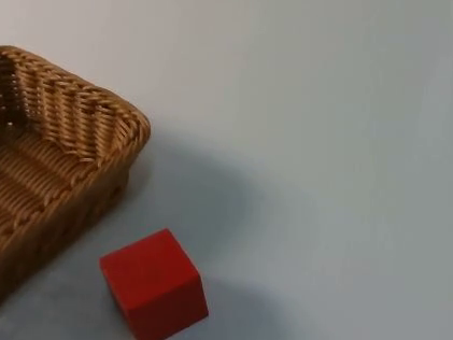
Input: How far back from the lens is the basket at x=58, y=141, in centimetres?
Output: 56.5 cm
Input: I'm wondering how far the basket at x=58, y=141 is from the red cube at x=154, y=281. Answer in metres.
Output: 0.220 m
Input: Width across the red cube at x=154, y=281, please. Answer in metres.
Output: 0.052 m
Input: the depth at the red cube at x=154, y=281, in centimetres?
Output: 41.4 cm
